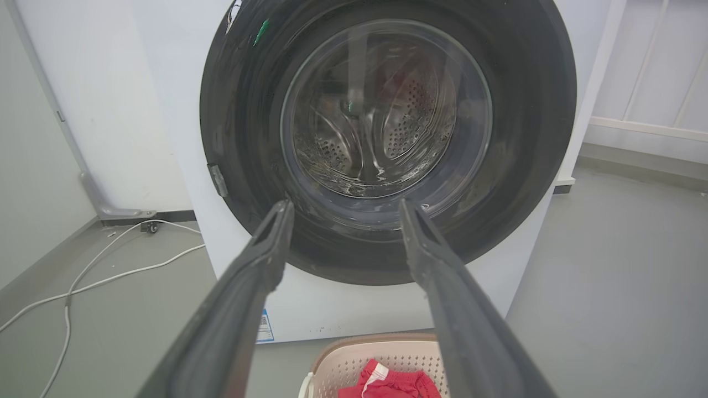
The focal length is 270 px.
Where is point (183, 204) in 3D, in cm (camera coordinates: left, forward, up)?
(67.4, 107.9, -5.1)

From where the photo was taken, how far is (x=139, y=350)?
0.627 m

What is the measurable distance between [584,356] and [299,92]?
0.801 metres

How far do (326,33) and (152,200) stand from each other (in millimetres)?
1087

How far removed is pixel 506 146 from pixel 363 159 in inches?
8.50

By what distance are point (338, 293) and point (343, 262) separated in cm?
11.6

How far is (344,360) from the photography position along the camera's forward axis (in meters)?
0.477

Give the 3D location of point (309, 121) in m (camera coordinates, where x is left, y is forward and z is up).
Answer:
(0.063, 0.409, 0.107)

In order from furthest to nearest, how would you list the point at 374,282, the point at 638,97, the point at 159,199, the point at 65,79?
the point at 638,97 > the point at 159,199 > the point at 65,79 > the point at 374,282

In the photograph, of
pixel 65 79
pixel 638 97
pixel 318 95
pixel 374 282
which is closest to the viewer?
pixel 318 95

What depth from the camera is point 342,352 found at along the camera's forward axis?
1.551 feet

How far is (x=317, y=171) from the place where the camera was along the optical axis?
1.463 feet

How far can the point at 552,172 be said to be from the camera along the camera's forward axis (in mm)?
380

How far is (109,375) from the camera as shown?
1.886ft

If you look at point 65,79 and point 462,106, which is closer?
point 462,106

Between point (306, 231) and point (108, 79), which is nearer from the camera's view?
point (306, 231)

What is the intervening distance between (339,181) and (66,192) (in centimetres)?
108.5

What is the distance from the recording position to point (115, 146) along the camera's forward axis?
953 millimetres

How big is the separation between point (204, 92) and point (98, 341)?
2.462 feet

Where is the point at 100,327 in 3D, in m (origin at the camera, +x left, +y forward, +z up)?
(0.665, 0.685, -0.359)

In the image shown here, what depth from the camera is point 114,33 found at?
78.6cm

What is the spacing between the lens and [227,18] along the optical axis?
292 mm
